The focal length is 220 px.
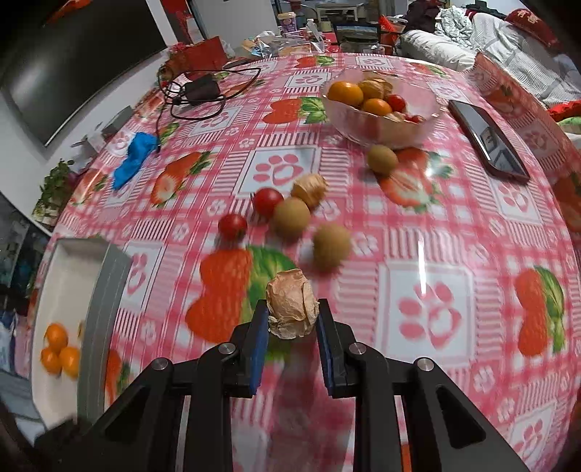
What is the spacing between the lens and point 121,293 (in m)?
0.169

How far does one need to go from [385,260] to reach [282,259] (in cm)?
7.1

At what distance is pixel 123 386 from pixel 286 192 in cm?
22.8

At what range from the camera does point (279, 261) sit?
0.512 ft

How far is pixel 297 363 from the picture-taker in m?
0.121

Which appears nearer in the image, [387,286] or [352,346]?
[352,346]

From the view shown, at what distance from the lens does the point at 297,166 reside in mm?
198

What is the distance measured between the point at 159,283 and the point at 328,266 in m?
0.140

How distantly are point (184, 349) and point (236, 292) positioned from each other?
0.194 ft

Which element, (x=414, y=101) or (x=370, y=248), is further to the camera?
(x=414, y=101)

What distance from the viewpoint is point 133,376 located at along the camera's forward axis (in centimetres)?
13.0

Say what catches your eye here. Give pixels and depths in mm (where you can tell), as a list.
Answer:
- glass bowl (417, 130)
- papery husked fruit (291, 304): 110 mm

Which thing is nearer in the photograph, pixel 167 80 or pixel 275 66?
pixel 275 66

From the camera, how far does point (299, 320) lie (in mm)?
108

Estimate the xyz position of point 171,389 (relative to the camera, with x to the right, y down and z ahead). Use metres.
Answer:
(-0.043, 0.051, 0.060)

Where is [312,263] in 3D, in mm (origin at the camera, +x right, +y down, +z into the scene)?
(13, 10, 151)

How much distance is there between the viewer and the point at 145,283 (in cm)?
17.0

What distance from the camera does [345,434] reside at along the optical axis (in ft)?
0.310
